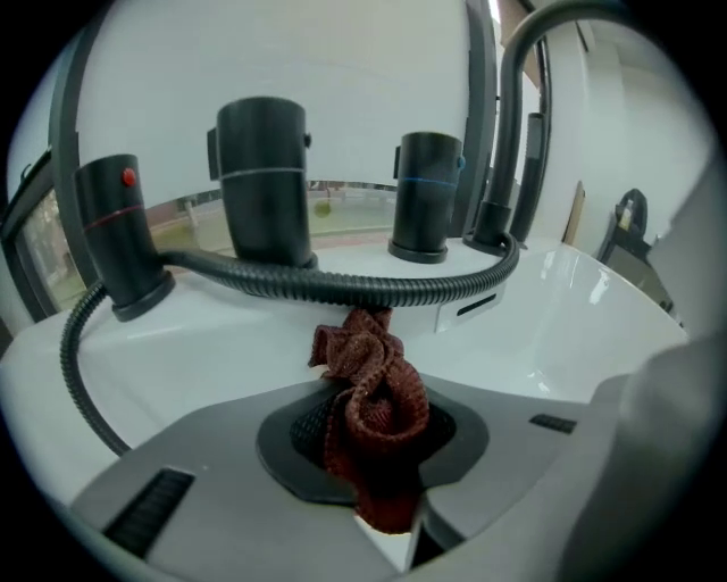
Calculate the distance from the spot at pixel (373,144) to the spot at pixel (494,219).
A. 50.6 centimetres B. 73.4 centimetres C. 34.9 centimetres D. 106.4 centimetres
A. 50.6 centimetres
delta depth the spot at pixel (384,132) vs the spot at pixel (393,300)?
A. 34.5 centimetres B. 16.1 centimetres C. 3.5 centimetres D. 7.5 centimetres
A. 34.5 centimetres
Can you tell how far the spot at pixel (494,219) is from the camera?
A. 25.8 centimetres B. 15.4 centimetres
B. 15.4 centimetres
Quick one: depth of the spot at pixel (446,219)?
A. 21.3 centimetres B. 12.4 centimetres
B. 12.4 centimetres
